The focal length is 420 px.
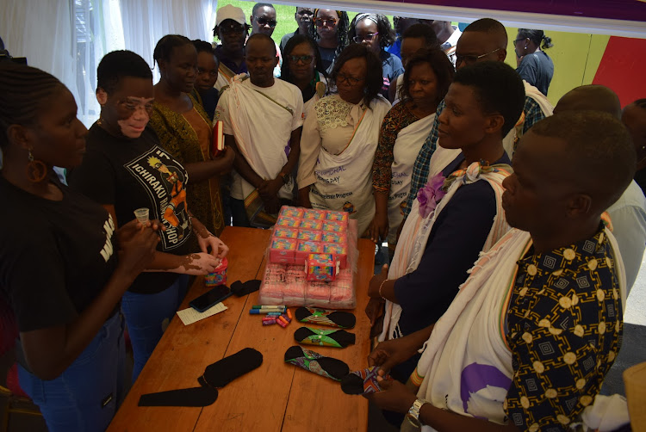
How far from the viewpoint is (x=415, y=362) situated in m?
1.47

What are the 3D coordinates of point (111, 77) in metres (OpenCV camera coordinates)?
(-0.79, -0.52, 1.56)

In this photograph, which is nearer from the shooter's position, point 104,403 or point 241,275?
point 104,403

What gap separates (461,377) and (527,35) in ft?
15.0

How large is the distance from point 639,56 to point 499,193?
5.06m

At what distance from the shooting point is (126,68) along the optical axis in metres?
1.57

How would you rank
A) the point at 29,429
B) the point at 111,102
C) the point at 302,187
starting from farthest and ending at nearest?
the point at 302,187 → the point at 29,429 → the point at 111,102

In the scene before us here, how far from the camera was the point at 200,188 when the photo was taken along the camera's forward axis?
2414 millimetres

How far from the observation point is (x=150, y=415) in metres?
1.32

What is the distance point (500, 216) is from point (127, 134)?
1.34 meters

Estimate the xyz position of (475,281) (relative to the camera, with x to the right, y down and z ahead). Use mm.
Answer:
(420, 181, 1151)

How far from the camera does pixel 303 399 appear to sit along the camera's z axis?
141cm

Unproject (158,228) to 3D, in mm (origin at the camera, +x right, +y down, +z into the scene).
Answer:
(-645, 49, 1649)

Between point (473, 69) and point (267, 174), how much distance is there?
1.75m

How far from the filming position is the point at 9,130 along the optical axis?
1019 millimetres

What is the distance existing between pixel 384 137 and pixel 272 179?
2.72 ft

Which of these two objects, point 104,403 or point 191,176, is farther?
point 191,176

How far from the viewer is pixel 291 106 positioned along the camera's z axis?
9.30 ft

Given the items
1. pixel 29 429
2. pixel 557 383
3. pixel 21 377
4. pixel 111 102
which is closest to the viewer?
pixel 557 383

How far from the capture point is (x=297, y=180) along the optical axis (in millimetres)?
2938

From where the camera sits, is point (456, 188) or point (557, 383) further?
point (456, 188)

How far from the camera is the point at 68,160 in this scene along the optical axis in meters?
1.15

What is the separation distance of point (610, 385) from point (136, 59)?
3.15 m
